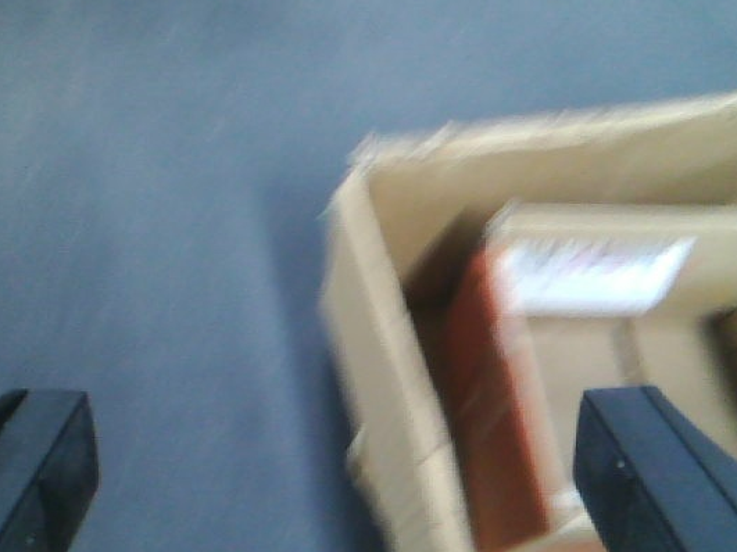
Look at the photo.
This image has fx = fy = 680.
[INFO] the spot at pixel (132, 515) camera range (cm): 42.4
[INFO] the spot at pixel (129, 179)/the spot at pixel (40, 386) closer to camera: spot at pixel (40, 386)
[INFO] point-to-point distance the spot at pixel (132, 515)–the smaller box seen at (597, 336) (cm): 32.0
[INFO] Euclidean the spot at pixel (129, 179)–the spot at pixel (547, 52) (cm): 37.8
[INFO] the spot at pixel (361, 522) camera depth (cm): 42.8
[INFO] viewer distance to the smaller box seen at (597, 336) (cm): 47.6
[INFO] the spot at pixel (532, 222)/the spot at pixel (46, 92) farther from lens: spot at pixel (46, 92)
[INFO] the spot at pixel (547, 52) z-depth (cm): 61.3
